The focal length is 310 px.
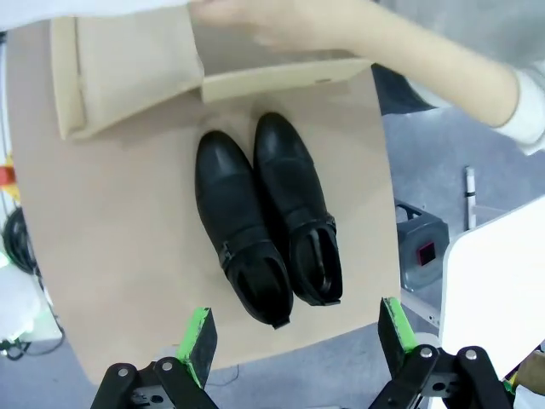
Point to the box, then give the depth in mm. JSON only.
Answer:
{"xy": [129, 69], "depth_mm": 382}

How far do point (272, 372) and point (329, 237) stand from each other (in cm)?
139.7

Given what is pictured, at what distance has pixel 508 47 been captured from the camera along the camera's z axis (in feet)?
0.98

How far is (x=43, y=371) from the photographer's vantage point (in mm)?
1316

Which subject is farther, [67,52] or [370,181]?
[370,181]

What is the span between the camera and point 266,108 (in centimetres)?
43.0

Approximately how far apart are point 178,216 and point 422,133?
4.741ft

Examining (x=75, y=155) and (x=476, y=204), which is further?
(x=476, y=204)

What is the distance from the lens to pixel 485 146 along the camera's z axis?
1.57m

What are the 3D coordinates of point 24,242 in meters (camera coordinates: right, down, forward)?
(-0.479, 0.059, 0.458)

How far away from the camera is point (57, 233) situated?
392mm

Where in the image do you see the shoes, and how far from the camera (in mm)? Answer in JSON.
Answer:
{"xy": [265, 217], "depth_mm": 385}

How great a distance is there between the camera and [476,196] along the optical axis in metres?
1.60

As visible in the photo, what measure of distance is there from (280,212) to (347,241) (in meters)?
0.16

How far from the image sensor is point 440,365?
0.270 ft

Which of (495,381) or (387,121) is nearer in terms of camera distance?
(495,381)

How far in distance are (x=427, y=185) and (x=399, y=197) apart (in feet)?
0.65

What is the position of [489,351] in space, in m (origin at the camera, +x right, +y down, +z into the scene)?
(0.574, 0.369, 0.611)

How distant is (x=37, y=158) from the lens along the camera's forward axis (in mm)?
369
